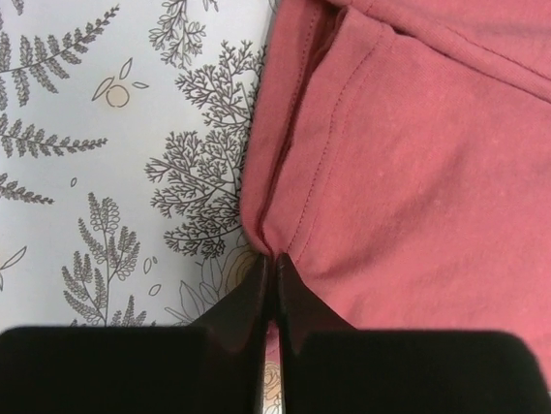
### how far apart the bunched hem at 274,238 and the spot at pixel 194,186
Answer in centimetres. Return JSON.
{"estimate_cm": 3.6}

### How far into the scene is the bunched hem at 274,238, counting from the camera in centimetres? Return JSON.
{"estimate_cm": 14.4}

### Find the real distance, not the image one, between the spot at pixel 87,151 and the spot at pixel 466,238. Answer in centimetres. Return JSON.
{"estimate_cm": 15.5}

